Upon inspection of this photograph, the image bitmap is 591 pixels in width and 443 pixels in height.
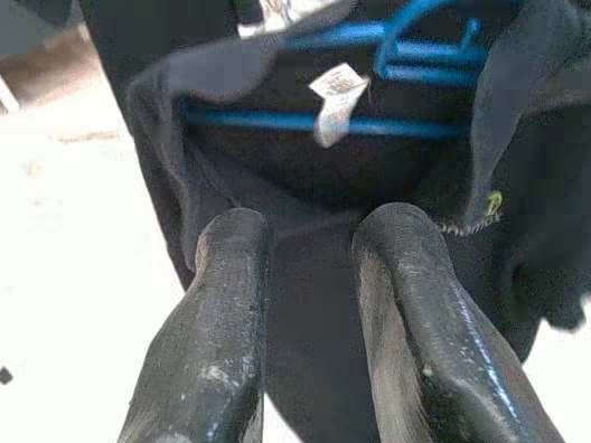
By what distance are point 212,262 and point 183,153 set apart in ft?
0.587

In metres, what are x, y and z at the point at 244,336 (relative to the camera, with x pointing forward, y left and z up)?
(0.061, 0.007, -0.016)

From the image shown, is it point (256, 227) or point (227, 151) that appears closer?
point (256, 227)

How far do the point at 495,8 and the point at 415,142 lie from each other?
81 mm

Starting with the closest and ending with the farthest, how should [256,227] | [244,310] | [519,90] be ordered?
[244,310] → [256,227] → [519,90]

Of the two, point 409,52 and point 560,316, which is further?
point 560,316

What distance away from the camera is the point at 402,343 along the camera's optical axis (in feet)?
0.216

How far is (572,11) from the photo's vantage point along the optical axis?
8.43 inches

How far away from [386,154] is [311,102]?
5.9cm

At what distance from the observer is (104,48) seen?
3.106 feet

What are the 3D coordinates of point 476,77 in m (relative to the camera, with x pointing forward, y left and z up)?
(0.238, -0.094, 0.075)

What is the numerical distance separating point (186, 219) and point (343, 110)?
0.364 ft

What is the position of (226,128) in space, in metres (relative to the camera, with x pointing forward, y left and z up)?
(0.257, 0.039, 0.053)

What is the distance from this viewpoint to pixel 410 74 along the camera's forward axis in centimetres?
24.6

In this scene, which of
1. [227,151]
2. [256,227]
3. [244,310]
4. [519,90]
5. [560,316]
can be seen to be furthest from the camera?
[560,316]

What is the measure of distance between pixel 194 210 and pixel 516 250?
250 mm

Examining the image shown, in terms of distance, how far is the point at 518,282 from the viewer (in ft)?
1.233

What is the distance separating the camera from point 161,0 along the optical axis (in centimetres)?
85.9

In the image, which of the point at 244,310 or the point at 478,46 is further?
the point at 478,46

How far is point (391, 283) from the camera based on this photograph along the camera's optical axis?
0.248 ft

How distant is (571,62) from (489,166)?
0.064 m

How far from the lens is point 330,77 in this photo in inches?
9.77

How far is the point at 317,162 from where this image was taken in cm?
28.4
